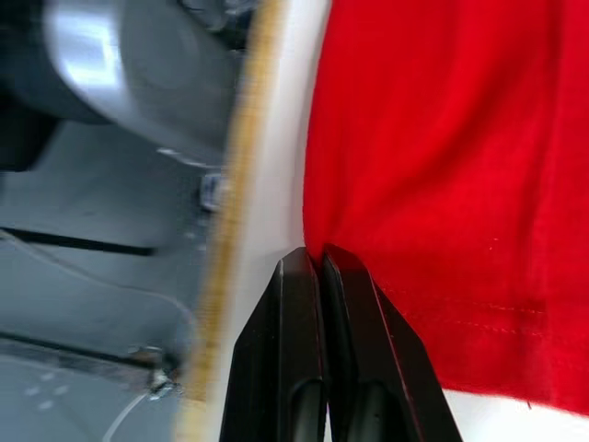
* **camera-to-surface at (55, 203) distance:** 83.8 centimetres
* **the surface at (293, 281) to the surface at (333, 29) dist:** 7.5 centimetres
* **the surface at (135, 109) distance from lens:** 24.0 centimetres
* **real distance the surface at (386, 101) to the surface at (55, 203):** 94.0 centimetres
